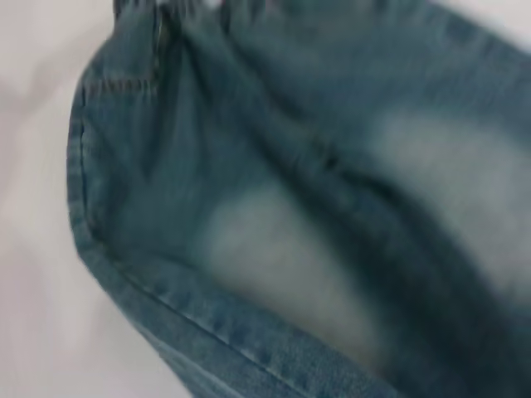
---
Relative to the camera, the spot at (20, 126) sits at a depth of 0.450 meters.
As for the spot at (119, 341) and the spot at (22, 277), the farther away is the spot at (22, 277).
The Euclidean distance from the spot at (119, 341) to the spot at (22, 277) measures 0.101 meters.
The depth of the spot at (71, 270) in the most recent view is 0.349 meters.
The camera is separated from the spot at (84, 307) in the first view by 0.329 meters.
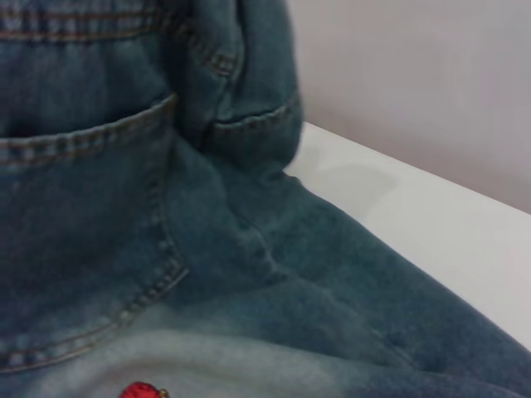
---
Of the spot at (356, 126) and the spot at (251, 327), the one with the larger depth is the spot at (356, 126).
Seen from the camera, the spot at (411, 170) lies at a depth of 0.378 meters.
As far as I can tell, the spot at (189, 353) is 0.223 meters from the camera.
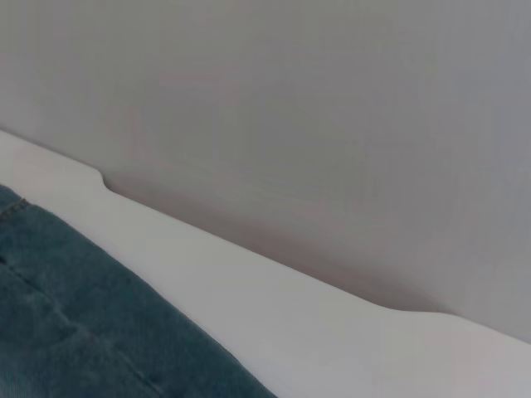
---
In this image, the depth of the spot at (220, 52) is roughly 0.394 meters.
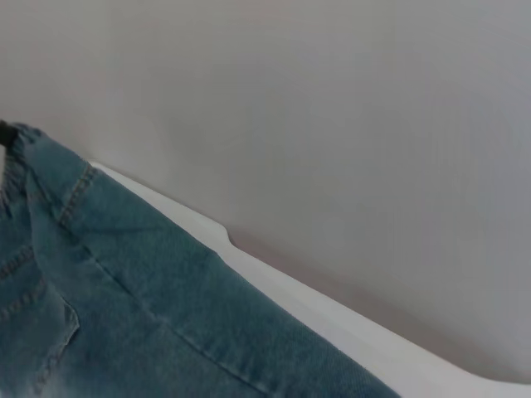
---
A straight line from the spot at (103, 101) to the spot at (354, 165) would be 0.489 meters long.
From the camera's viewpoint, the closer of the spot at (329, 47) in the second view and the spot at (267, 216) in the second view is the spot at (267, 216) in the second view.
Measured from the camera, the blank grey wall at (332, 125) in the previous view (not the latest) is 0.361 meters away.
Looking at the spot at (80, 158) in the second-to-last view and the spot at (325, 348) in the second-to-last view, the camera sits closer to the spot at (325, 348) in the second-to-last view.
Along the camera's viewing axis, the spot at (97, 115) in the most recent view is 0.827 meters out.
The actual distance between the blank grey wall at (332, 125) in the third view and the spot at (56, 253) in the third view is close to 0.234 meters.
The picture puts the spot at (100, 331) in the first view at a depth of 0.316 meters.
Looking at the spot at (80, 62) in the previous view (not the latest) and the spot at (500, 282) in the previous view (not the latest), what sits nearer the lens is the spot at (500, 282) in the previous view (not the latest).
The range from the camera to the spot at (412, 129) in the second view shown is 0.397 meters.
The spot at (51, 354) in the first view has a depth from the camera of 0.315 meters.
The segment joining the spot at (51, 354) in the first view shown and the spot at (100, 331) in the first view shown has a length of 0.033 meters.
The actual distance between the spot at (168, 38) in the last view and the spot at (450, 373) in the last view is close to 0.466 meters.
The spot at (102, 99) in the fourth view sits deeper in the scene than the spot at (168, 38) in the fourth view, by 0.188 meters.
